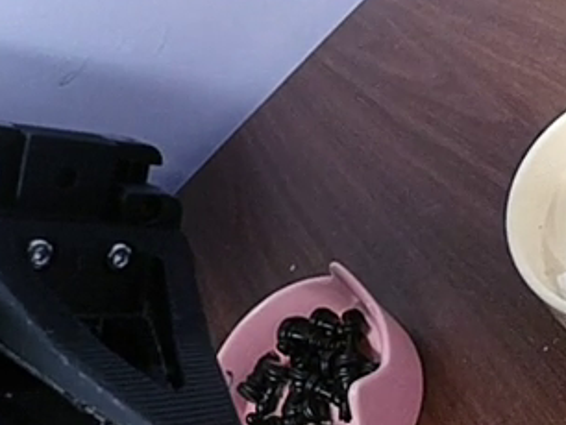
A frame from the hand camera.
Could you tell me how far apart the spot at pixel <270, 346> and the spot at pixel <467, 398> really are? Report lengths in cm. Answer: The distance is about 13.1 cm.
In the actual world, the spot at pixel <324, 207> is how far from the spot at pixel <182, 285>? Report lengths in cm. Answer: The distance is about 30.5 cm.
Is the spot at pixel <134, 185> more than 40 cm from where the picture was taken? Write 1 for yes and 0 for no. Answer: 0
